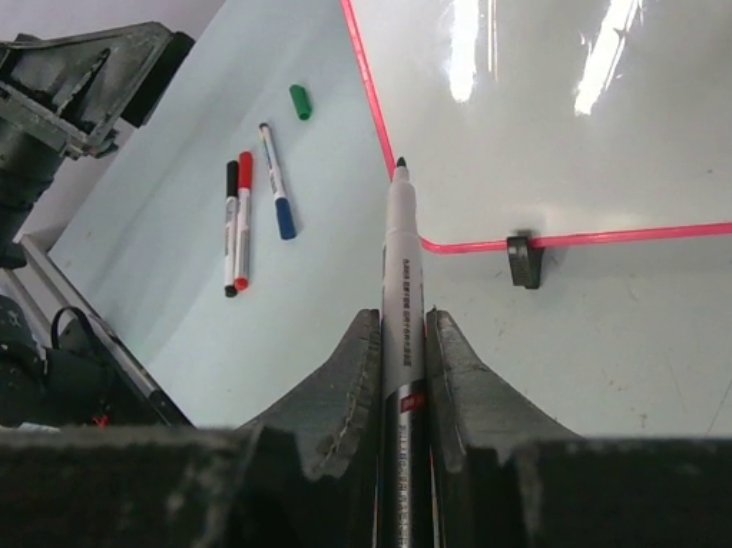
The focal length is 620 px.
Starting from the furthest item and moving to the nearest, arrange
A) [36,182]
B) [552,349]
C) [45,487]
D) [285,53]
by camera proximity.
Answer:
[285,53]
[36,182]
[552,349]
[45,487]

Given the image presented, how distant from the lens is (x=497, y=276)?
1.309ft

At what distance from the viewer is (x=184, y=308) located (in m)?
0.564

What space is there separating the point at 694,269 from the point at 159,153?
55.7 cm

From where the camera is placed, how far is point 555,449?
3.7 centimetres

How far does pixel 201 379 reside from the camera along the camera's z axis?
0.516 m

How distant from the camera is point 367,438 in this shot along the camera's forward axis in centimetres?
8.8

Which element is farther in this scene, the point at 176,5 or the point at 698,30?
the point at 176,5

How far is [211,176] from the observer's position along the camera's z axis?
0.617 m

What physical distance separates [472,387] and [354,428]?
24 millimetres

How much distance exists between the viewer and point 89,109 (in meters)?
0.375

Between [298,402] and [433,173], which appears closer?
[298,402]

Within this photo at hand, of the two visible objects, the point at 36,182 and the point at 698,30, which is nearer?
the point at 698,30

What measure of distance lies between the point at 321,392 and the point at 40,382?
18.46 inches

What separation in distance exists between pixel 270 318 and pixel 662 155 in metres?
0.312

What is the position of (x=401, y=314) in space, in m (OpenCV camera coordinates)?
(0.008, 0.009, 0.136)

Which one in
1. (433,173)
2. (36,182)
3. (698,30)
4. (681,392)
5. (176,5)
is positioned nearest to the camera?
(698,30)

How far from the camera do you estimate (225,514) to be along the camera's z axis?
0.036m

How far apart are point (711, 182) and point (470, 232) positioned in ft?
0.464

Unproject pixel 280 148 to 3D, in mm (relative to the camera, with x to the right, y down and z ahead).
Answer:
(-79, -117, 576)

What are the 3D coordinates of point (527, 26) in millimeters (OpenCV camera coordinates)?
(88, -135, 324)

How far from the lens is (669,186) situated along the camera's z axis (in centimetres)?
32.3

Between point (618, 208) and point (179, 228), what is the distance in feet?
1.391
